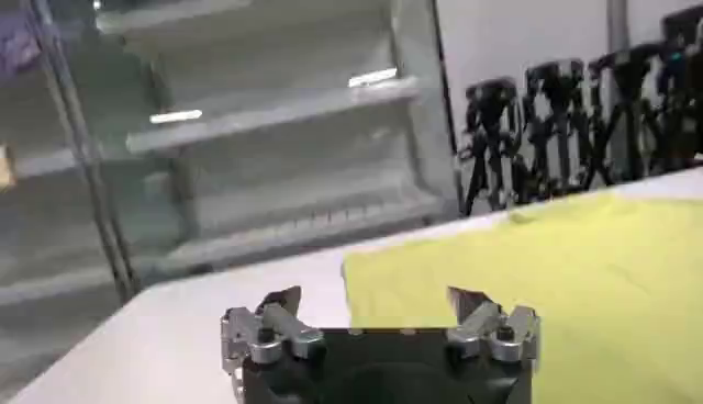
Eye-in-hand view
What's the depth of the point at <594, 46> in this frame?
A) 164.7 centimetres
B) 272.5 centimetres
A
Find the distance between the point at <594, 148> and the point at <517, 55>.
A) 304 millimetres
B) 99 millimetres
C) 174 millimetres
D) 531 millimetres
D
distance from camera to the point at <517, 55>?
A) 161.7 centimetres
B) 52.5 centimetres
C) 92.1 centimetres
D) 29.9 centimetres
A
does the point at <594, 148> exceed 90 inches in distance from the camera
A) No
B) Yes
A
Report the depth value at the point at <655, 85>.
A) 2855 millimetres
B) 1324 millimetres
B
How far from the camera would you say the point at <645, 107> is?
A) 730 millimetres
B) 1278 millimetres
B
